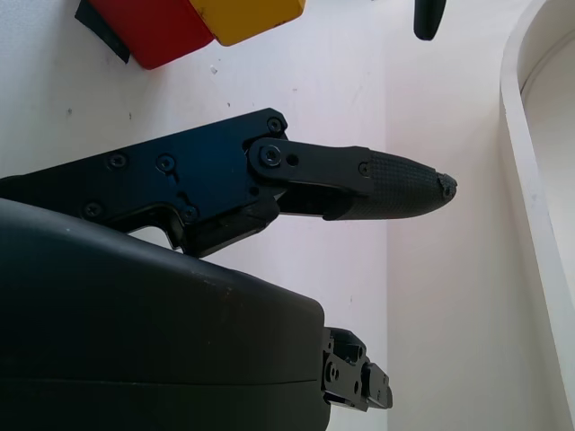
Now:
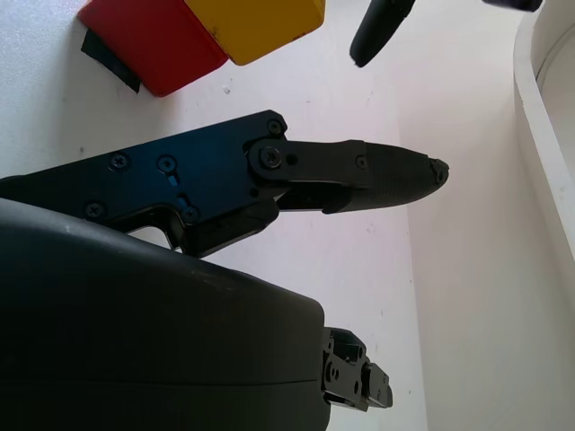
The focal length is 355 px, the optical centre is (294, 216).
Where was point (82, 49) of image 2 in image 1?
[75, 16]
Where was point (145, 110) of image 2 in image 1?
[134, 81]
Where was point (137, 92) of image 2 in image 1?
[126, 62]
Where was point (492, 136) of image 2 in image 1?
[475, 142]
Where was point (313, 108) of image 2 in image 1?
[300, 97]
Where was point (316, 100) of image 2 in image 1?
[304, 89]
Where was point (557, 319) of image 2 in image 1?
[519, 320]
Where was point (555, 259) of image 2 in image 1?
[523, 263]
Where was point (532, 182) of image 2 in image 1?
[508, 189]
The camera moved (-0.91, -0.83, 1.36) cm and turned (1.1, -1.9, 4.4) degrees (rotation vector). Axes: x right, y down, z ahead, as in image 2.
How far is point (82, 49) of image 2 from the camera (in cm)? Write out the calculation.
Same point in image 1: (75, 16)
Lens distortion: small
Corrected for the turn = (75, 16) rotated by (-1.1, 1.9, -4.4) degrees = (79, 45)
Parallax in y = 45 - 49 = -4 px, too small to triangulate
Depth by eye: about 14.2 cm
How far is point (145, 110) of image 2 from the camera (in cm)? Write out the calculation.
Same point in image 1: (134, 81)
Lens distortion: small
Corrected for the turn = (134, 81) rotated by (-1.1, 1.9, -4.4) degrees = (140, 103)
Parallax in y = 103 - 110 = -7 px, too small to triangulate
Depth by eye: about 16.4 cm
